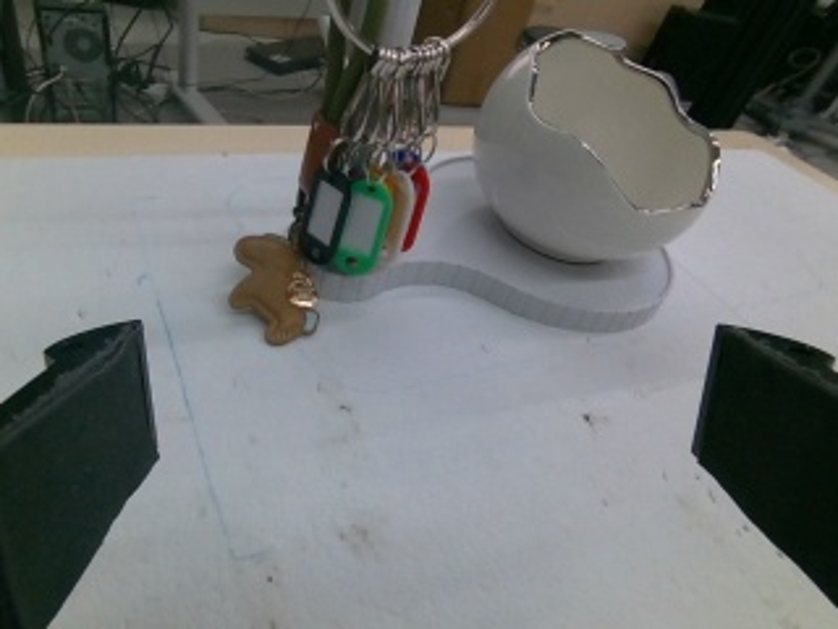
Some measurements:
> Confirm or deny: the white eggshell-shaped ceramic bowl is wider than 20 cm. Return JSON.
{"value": false}
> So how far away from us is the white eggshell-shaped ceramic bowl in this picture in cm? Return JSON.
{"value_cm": 27.3}
